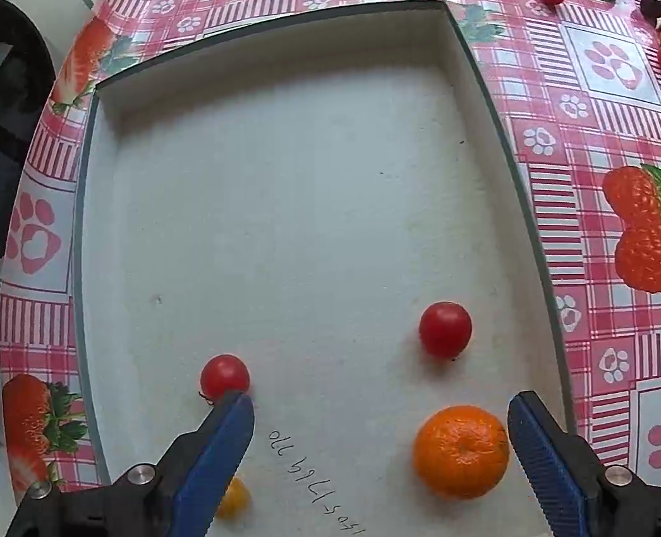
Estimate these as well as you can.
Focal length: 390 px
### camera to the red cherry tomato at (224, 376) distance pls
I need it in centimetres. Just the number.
15.7

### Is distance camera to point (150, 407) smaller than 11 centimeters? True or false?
false

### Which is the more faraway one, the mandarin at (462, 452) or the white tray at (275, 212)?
white tray

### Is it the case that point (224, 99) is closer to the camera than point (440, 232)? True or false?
false

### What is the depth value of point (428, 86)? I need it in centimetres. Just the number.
19.5

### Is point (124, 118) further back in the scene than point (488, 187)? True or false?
true

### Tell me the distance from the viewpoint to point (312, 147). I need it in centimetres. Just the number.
19.5

